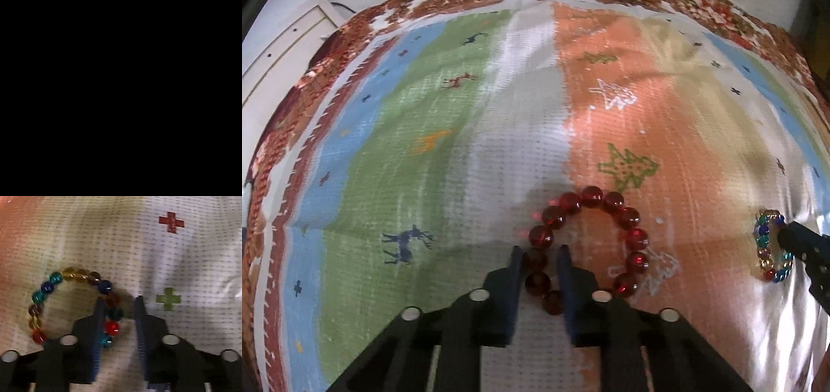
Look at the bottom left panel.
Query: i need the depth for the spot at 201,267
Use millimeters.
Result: About 121 millimeters from the camera.
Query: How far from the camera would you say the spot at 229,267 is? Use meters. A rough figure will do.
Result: Roughly 0.12 meters.
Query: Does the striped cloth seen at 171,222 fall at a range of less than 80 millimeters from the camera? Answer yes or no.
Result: no
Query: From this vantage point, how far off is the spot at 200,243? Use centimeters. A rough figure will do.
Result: Roughly 13 centimeters from the viewpoint.
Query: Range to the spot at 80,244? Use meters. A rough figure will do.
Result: Roughly 0.14 meters.
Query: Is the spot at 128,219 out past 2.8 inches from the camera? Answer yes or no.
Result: yes
